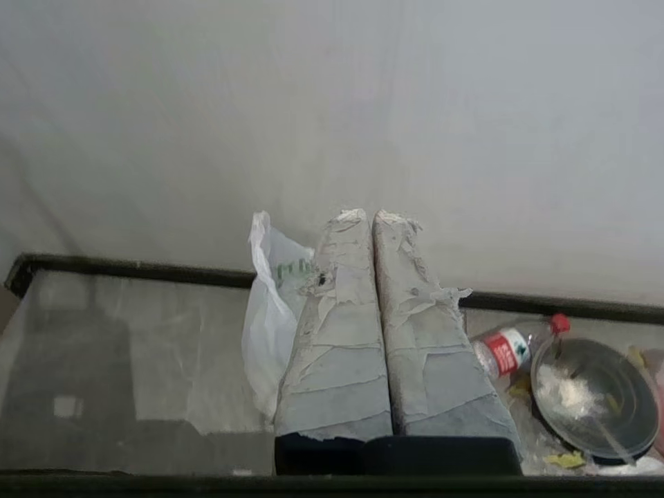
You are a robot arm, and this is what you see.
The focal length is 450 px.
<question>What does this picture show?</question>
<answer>A gripper with two worn, grey-taped fingers points toward a pale wall, with a white plastic bag on the left and a red-capped plastic bottle and a round dark dish among litter on the right.</answer>
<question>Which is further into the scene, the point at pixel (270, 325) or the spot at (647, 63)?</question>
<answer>point at pixel (270, 325)</answer>
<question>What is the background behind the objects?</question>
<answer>A plain, pale grey wall</answer>
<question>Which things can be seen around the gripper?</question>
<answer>A white plastic bag, a clear bottle with a red cap, a round dark dish and bits of litter</answer>
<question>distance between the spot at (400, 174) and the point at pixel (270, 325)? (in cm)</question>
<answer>23.8</answer>
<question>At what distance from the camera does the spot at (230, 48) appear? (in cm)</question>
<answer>41.9</answer>
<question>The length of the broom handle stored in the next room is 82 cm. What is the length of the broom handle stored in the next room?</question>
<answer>82 cm</answer>
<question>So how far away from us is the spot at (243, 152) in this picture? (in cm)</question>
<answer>53.8</answer>
